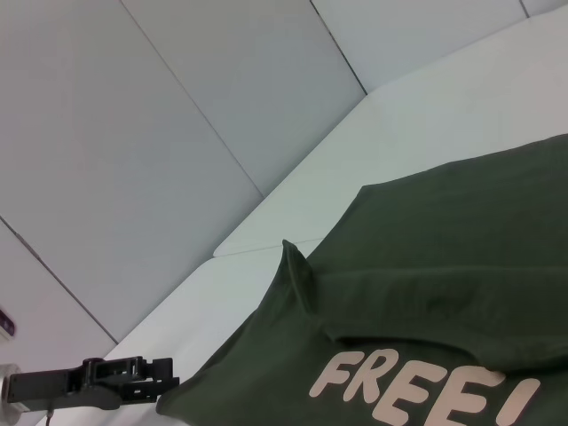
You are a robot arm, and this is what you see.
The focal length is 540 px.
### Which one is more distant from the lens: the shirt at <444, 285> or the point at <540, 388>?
the shirt at <444, 285>

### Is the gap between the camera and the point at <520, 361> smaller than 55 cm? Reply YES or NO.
YES

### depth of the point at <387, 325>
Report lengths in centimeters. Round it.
around 44 cm

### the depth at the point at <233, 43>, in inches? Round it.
around 42 in

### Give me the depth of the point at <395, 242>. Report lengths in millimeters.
around 559 mm

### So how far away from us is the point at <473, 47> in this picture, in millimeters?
around 1026 mm

